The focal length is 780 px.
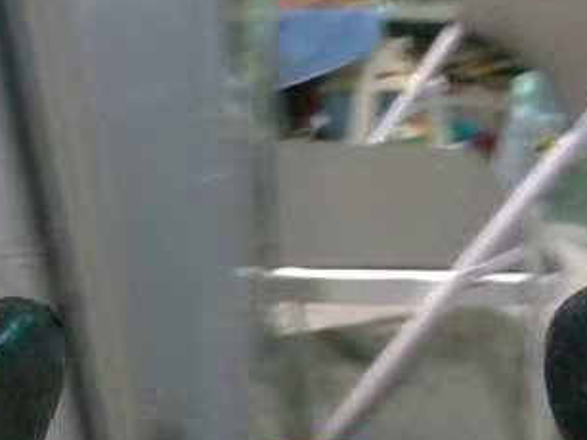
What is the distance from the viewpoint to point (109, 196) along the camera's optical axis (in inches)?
6.37

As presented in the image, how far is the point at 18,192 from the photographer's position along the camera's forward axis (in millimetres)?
159

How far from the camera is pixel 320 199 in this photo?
0.96 metres

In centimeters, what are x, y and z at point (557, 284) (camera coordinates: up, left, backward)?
(-7.3, -29.2, -87.4)

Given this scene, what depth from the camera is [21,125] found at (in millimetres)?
153

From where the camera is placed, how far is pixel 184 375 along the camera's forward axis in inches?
7.43

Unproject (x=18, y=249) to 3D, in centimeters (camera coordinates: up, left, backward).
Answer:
(-0.7, 6.0, -16.6)

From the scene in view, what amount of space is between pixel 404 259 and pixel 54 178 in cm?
72.5

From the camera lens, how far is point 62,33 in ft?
0.48

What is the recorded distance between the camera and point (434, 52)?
1.10m

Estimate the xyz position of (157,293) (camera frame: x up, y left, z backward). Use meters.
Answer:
(-0.017, 0.031, -0.176)

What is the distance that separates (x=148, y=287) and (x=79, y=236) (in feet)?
0.06

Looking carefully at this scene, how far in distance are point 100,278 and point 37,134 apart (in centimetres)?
3.5

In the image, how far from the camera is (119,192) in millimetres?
162

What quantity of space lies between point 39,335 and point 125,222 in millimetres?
74

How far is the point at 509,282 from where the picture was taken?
846mm
